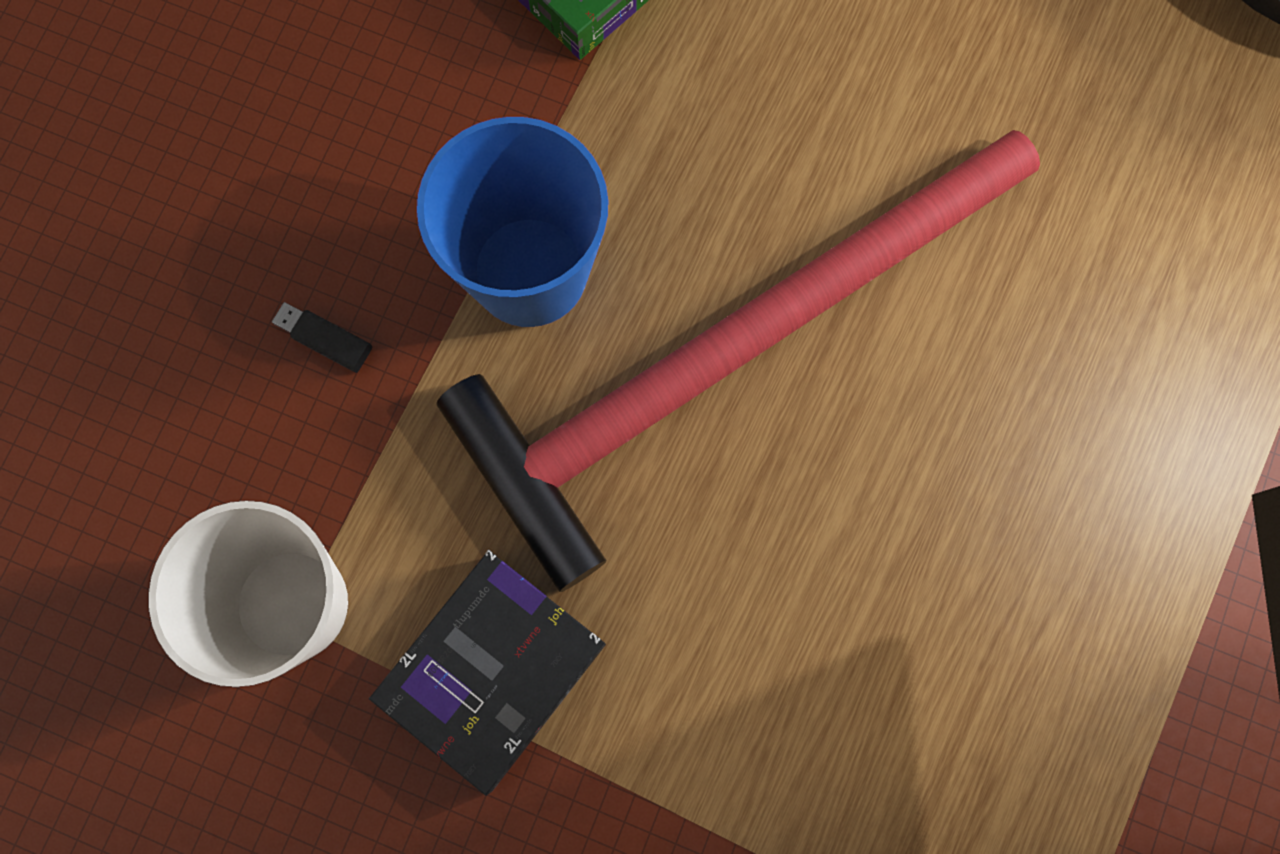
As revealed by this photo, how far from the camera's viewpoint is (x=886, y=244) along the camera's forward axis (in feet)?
2.007

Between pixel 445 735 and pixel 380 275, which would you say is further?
pixel 380 275

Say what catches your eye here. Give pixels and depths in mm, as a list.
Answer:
- box (487,673): 566 mm
- plug (323,337): 617 mm

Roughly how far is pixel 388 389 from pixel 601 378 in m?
0.107

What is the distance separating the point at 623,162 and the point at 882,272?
0.146m

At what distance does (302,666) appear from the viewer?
59.4 cm

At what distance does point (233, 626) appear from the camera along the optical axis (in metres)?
0.584

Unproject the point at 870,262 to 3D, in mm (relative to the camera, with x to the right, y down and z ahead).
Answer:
(114, -81, 611)

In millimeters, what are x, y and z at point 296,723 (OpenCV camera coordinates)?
(-163, 141, 588)

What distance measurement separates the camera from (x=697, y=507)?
2.001 feet

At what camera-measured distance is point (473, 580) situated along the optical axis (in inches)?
22.63

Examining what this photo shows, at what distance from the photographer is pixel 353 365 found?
0.614 meters

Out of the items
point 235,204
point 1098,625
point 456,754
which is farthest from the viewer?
point 235,204

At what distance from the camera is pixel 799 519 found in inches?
23.97

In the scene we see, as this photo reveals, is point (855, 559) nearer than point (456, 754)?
No

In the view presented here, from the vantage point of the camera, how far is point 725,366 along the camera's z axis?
0.603 metres

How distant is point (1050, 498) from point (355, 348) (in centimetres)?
35.2

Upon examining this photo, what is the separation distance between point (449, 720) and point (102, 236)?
30.9cm
